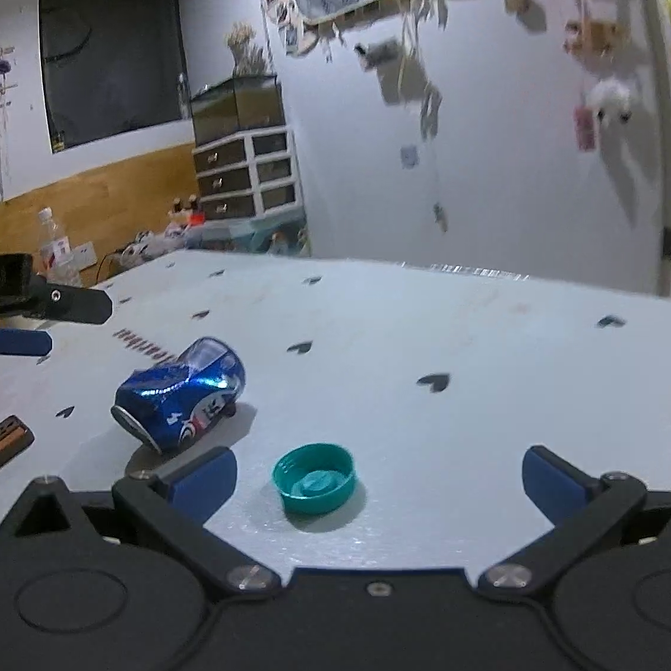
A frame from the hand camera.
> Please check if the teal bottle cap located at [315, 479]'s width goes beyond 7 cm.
No.
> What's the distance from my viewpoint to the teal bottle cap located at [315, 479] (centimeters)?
26.4
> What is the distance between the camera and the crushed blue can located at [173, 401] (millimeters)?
299
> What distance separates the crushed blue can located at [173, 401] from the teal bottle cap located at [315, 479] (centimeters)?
12.5
